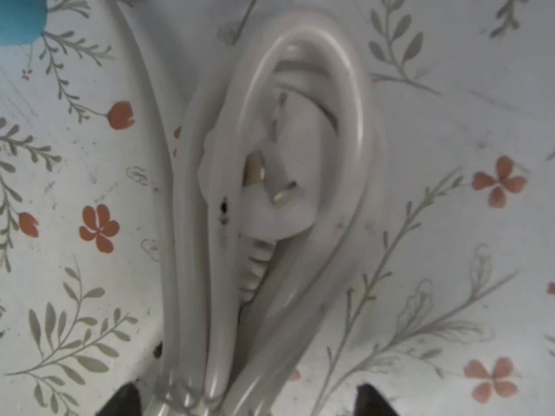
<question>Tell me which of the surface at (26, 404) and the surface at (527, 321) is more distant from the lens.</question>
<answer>the surface at (26, 404)</answer>
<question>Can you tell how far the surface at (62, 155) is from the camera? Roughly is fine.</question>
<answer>12 cm</answer>
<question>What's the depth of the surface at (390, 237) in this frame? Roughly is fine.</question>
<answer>11 cm</answer>
